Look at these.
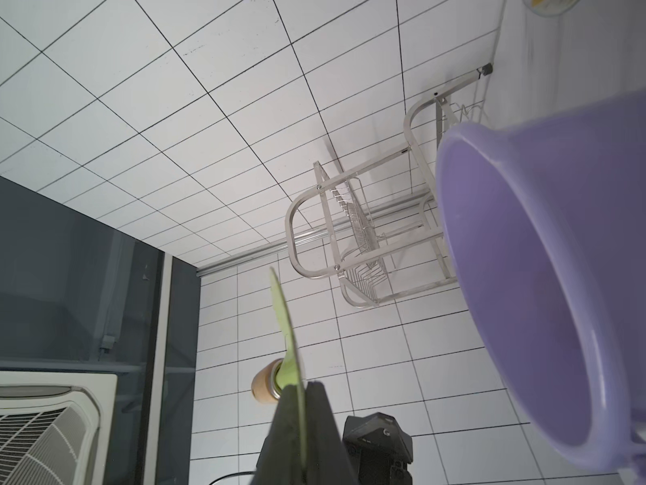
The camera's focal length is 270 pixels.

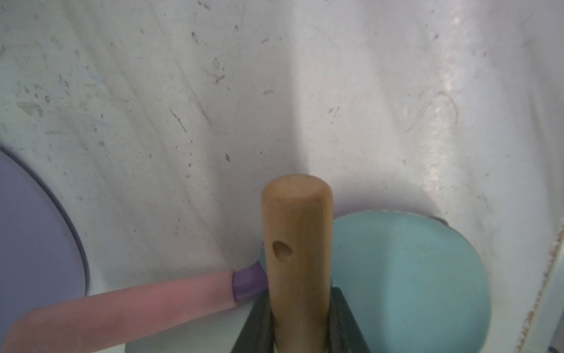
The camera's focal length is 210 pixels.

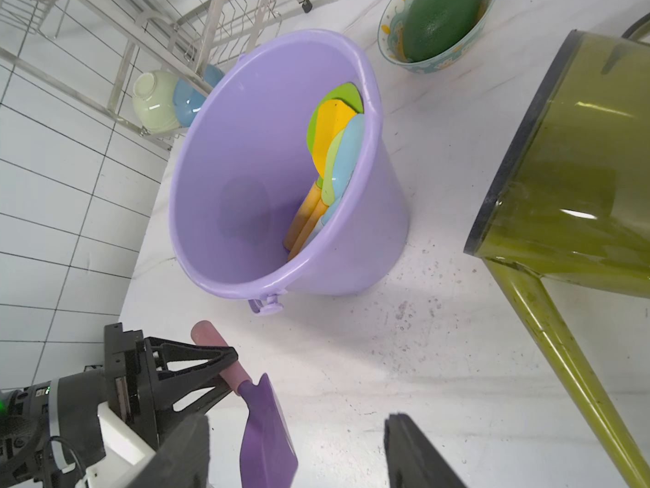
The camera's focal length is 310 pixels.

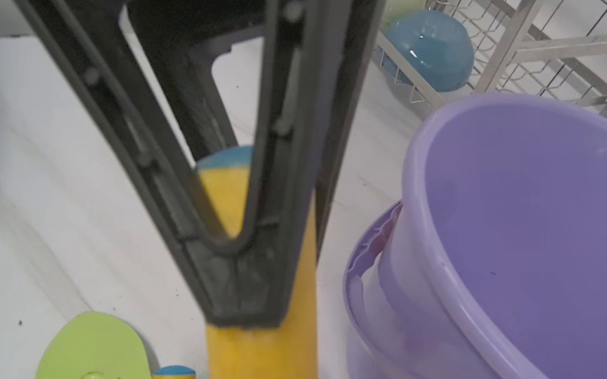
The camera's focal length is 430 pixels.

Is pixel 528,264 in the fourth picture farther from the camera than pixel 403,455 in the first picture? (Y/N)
Y.
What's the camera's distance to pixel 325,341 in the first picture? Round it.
30 inches.
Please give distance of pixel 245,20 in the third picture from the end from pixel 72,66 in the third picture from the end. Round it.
4 inches.
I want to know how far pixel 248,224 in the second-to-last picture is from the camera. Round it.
14 inches.
